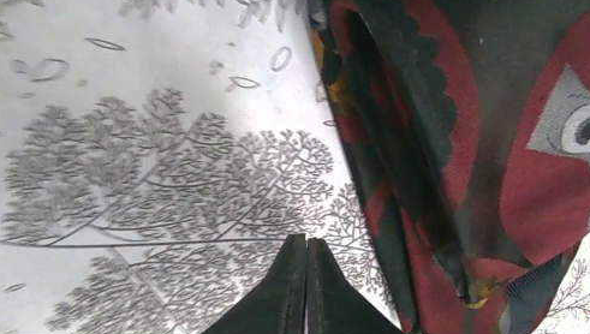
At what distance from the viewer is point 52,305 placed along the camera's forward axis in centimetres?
14.4

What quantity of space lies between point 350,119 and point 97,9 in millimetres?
73

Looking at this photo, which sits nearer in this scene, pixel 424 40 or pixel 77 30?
pixel 424 40

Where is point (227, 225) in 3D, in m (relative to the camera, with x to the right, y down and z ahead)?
(-0.020, 0.017, 0.154)

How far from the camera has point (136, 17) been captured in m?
0.13

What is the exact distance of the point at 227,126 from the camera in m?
0.15

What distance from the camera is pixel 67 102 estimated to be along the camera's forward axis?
13.4 centimetres

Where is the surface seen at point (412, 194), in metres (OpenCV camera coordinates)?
(0.031, 0.007, 0.134)

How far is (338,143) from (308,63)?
2.6 centimetres

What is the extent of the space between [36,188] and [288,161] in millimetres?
68

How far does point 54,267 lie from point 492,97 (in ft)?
0.39

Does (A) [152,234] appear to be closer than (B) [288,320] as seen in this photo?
No

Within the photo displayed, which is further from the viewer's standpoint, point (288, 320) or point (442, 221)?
point (442, 221)

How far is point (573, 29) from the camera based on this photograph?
0.348 feet

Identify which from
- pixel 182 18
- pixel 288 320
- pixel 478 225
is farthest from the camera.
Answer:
pixel 182 18

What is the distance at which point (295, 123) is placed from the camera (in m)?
0.15

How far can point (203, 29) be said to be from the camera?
0.14m

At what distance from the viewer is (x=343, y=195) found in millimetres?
162

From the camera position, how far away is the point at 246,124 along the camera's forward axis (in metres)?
0.15

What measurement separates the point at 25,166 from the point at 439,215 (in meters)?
0.11

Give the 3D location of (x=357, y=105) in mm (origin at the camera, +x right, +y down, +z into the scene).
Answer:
(18, -17, 146)

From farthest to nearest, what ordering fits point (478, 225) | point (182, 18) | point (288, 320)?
1. point (182, 18)
2. point (478, 225)
3. point (288, 320)

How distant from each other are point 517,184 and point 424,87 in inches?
1.36
